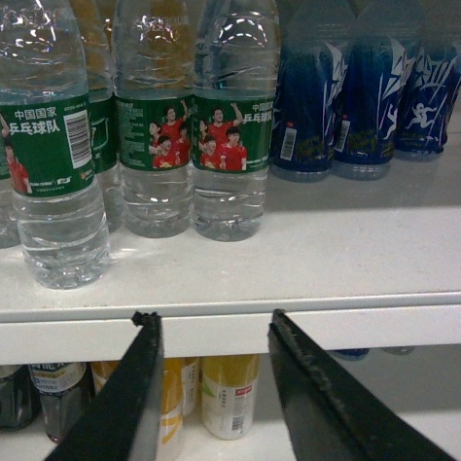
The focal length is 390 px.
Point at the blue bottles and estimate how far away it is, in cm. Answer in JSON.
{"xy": [363, 91], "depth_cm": 42.0}
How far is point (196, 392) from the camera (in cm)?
49.4
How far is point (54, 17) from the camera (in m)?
0.207
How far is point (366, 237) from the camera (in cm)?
34.1
